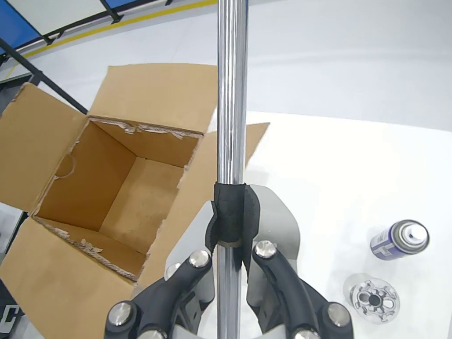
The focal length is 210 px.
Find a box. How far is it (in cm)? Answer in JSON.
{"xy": [109, 186], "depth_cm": 51.6}
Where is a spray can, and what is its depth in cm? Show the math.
Position in the image: (404, 238)
Opposite edges: (395, 223), (403, 256)
Apparent size = √((403 − 395)² + (256 − 223)²) = 34 px
Real size ≈ 4.3 cm
Depth = focal length × real size / apparent size = 210 × 4.3 / 34 = 26.6 cm
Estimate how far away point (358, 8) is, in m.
1.30
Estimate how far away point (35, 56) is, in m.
2.52
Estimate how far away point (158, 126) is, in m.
0.37
